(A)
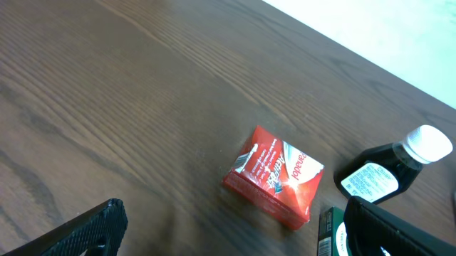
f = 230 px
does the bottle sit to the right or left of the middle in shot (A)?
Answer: right
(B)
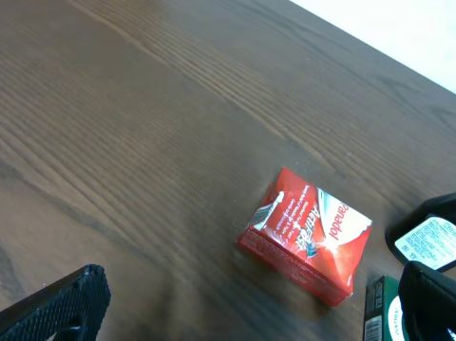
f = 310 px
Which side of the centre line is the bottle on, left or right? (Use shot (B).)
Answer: right
